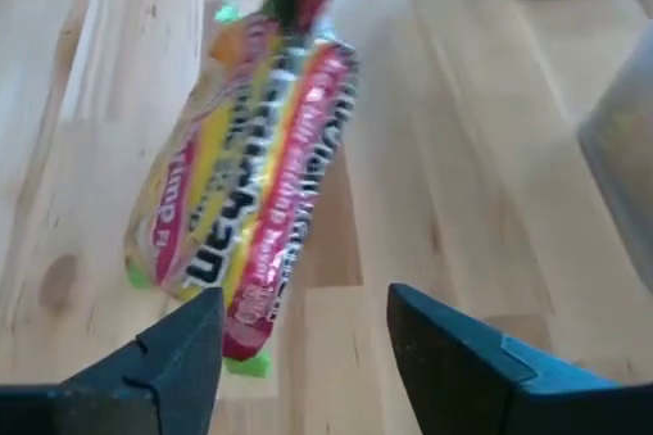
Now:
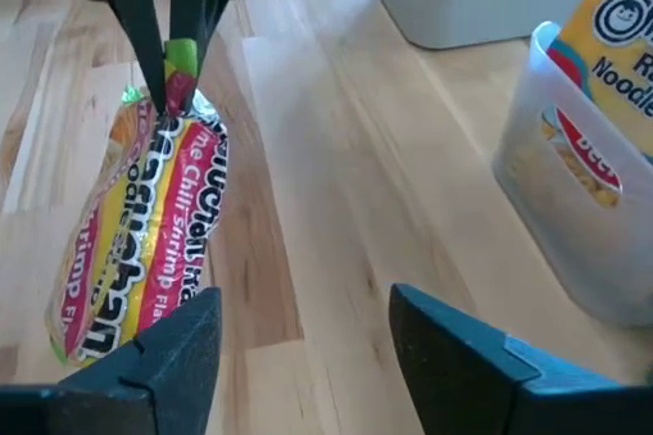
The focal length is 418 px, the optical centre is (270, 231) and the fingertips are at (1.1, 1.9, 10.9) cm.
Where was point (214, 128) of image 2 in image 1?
[345, 53]
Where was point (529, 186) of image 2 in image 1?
[620, 159]
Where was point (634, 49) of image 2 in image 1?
out of view
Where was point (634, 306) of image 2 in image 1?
out of view
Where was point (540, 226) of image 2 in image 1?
[623, 204]
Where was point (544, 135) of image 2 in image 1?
out of view
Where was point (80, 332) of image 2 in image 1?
[175, 259]
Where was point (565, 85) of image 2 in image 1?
out of view
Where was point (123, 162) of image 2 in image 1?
[226, 83]
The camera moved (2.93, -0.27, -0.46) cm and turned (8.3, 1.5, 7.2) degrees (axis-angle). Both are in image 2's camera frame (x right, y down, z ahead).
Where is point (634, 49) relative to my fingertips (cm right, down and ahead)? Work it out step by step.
In image 1: out of view, so can't triangulate
Depth by eye ≈ 17.7 cm
Right of the camera ≈ 15.6 cm
Down from the camera ≈ -7.8 cm
Offset = (right, down, depth) − fingertips = (15.6, -7.8, 17.7) − (1.1, 1.9, 10.9) = (14.5, -9.7, 6.8) cm
Would the fingertips close on that exact spot? no
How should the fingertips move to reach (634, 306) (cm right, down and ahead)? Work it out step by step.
In image 1: out of view, so can't triangulate
Depth by eye ≈ 18.1 cm
Right of the camera ≈ 16.0 cm
Down from the camera ≈ 3.3 cm
Offset = (right, down, depth) − fingertips = (16.0, 3.3, 18.1) − (1.1, 1.9, 10.9) = (14.9, 1.4, 7.2) cm
Would the fingertips close on that exact spot? no
